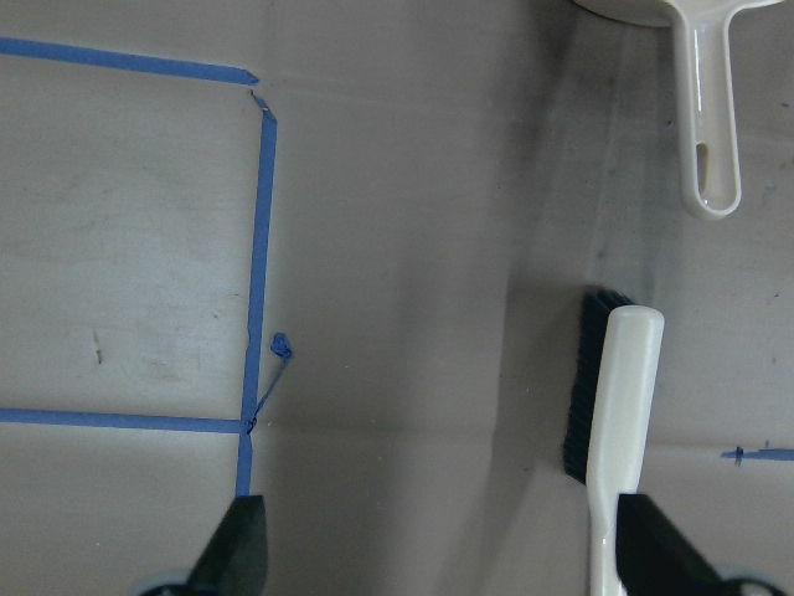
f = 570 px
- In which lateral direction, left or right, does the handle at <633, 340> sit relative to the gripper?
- Right
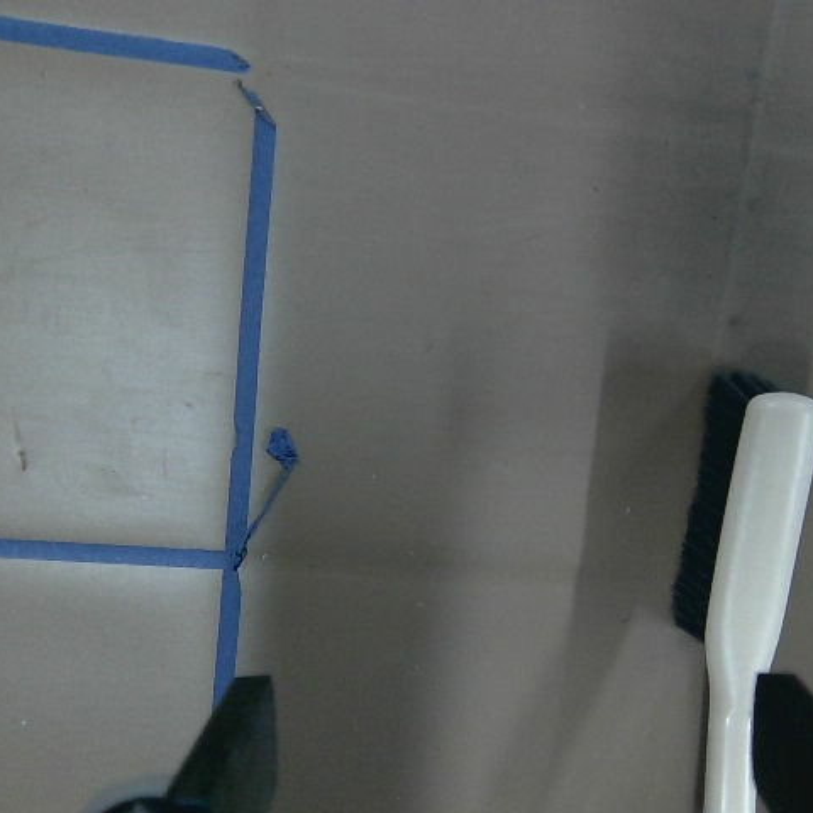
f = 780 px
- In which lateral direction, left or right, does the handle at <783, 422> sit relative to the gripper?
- Right
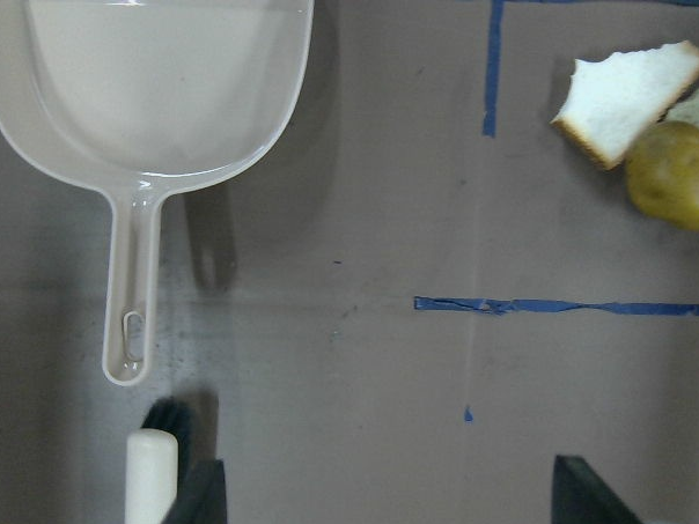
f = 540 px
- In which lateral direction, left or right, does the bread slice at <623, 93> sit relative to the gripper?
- Right
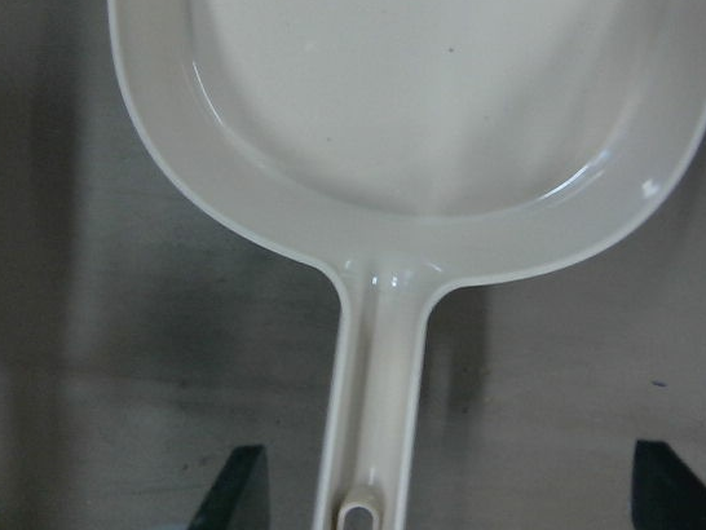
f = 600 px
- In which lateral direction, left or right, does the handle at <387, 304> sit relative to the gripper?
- Left
